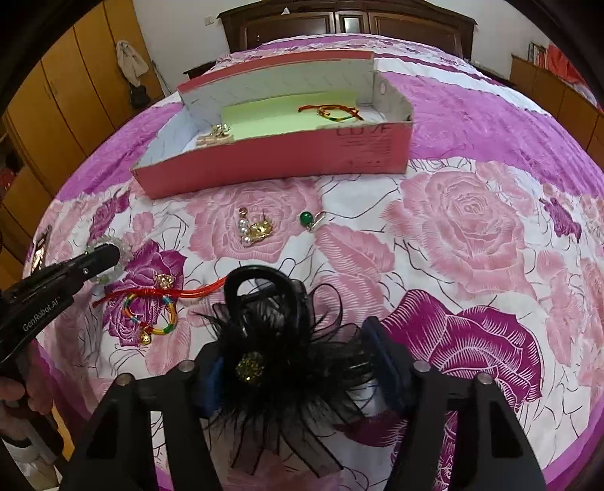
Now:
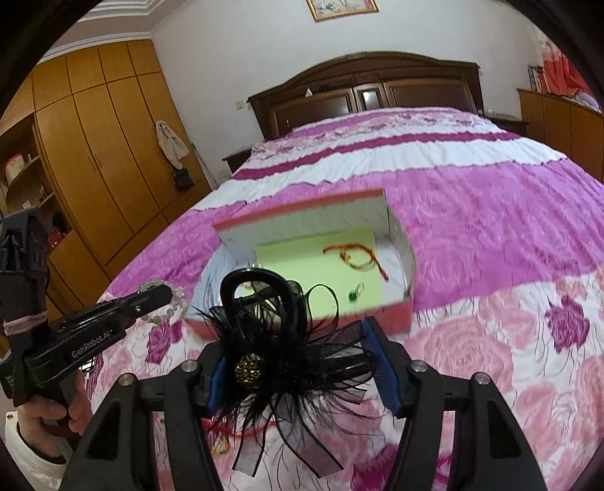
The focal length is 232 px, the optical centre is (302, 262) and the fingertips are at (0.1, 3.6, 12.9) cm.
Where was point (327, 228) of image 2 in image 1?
[306, 88]
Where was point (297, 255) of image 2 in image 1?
[269, 113]
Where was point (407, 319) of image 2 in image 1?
[406, 154]
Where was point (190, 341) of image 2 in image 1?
[137, 205]
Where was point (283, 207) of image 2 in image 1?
[262, 61]
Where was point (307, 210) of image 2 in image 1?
[288, 64]
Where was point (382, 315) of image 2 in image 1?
[379, 136]
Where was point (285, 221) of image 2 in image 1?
[261, 77]
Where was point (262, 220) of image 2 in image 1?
[235, 74]
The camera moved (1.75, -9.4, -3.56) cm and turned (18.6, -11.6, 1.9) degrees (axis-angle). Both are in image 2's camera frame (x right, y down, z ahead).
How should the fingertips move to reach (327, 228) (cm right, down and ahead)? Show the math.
Same point in image 1: (306, 88)
Lens distortion: too large to triangulate
Depth by eye ≈ 33.4 cm
Right of the camera = (x - centre x) · depth / focal length = (327 - 302) · 33.4 / 232 = 3.6 cm
Down from the camera = (y - centre y) · depth / focal length = (228 - 262) · 33.4 / 232 = -4.9 cm
Offset = (right, down, depth) - fingertips = (3.6, -4.9, 33.4) - (0.1, 3.6, 12.9) = (3.5, -8.5, 20.5) cm
Between the fingers? no
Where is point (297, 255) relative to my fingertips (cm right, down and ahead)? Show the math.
Same point in image 1: (269, 113)
Lens distortion: too large to triangulate
Depth by eye ≈ 35.7 cm
Right of the camera ≈ -0.9 cm
Down from the camera ≈ -1.0 cm
Offset = (right, down, depth) - fingertips = (-0.9, -1.0, 35.7) - (0.1, 3.6, 12.9) = (-1.0, -4.6, 22.8) cm
Between the fingers? no
